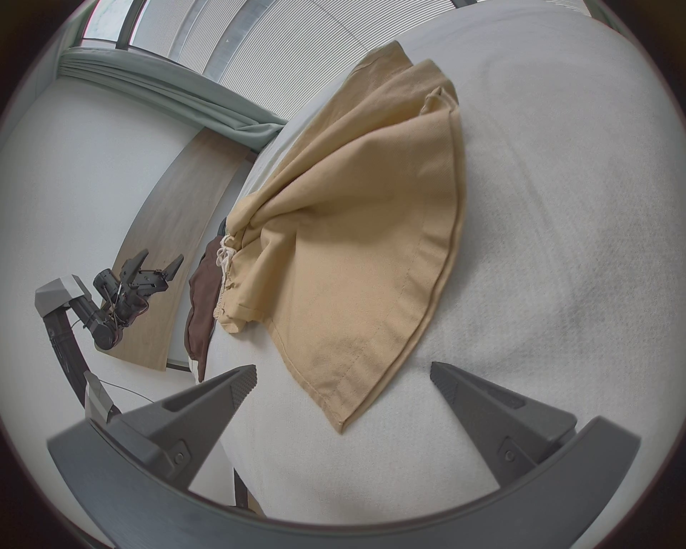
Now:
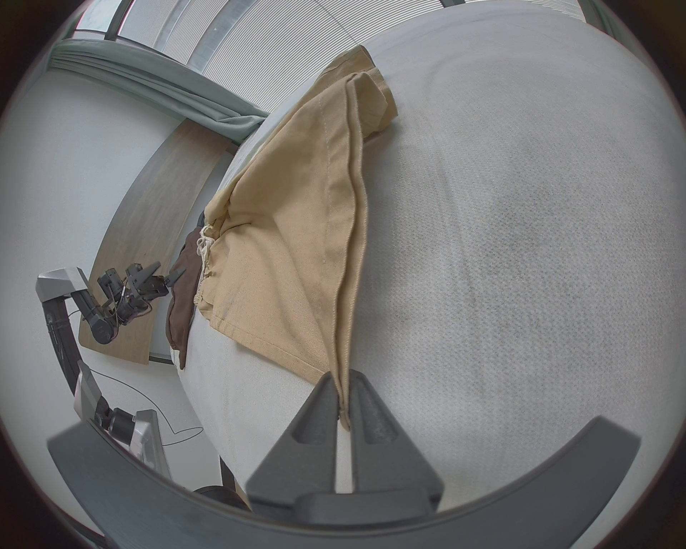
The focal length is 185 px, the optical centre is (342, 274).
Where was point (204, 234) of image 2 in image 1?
[224, 244]
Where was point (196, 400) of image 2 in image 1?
hidden
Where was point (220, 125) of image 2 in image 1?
[238, 134]
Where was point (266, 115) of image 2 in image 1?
[284, 122]
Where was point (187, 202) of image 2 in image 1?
[207, 210]
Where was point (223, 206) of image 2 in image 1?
[247, 217]
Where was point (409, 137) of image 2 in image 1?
[480, 142]
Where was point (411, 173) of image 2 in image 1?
[495, 187]
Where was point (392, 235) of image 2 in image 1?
[483, 267]
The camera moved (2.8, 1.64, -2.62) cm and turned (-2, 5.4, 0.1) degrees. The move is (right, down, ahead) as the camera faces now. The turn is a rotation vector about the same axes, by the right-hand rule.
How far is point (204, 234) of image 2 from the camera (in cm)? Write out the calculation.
Same point in image 1: (224, 244)
Lens distortion: too large to triangulate
Depth ≈ 36.1 cm
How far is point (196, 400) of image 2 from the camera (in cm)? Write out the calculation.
Same point in image 1: hidden, so can't triangulate
Depth ≈ 26.4 cm
